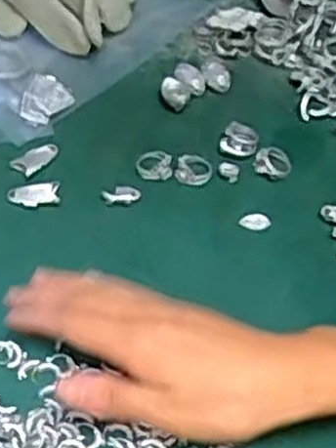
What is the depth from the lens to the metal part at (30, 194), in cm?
45.6
